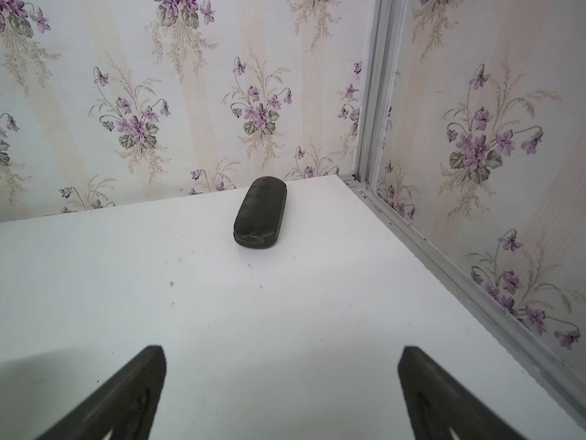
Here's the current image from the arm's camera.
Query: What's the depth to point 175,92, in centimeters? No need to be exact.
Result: 40 cm.
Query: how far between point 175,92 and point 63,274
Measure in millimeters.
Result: 301 mm.
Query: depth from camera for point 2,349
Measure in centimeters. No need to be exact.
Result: 21 cm.
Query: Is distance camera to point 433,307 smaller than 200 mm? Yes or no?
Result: No.
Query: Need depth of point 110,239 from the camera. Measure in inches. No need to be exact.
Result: 14 in.
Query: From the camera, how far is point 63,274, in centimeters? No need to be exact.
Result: 29 cm.
